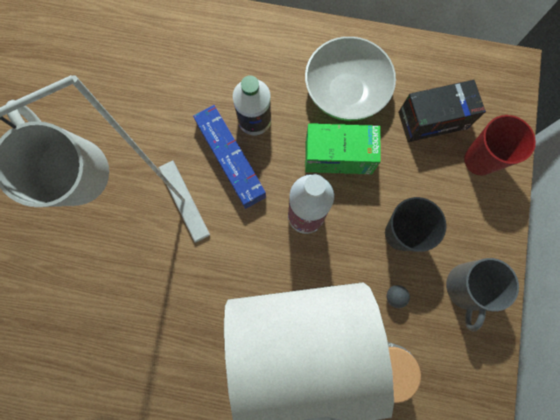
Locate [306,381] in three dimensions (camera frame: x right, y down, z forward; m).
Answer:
(0.017, 0.107, 0.276)

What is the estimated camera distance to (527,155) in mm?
738

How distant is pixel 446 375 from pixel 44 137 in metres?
0.71

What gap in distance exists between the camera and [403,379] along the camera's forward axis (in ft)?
2.18

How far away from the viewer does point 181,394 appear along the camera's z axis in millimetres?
758

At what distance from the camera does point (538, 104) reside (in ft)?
5.61

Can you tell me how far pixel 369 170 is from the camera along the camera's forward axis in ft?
2.67

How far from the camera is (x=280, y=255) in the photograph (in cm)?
80.8

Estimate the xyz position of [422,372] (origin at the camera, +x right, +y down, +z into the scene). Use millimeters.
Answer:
(246, 281, 766)

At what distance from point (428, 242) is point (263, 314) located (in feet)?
1.72

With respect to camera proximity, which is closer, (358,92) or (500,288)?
(500,288)

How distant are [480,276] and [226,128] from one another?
0.54 metres

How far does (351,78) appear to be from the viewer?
879mm

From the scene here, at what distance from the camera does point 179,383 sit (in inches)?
29.97

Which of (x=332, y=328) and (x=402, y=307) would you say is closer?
(x=332, y=328)

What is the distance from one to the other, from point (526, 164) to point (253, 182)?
52.2 cm

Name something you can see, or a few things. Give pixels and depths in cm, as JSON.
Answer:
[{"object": "mug", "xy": [484, 287], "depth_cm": 79.3}, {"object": "box", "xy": [441, 110], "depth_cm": 78.3}, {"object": "cup", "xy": [502, 143], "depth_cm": 81.2}, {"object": "bottle", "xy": [252, 105], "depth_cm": 75.0}]

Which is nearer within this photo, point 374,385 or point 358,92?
point 374,385
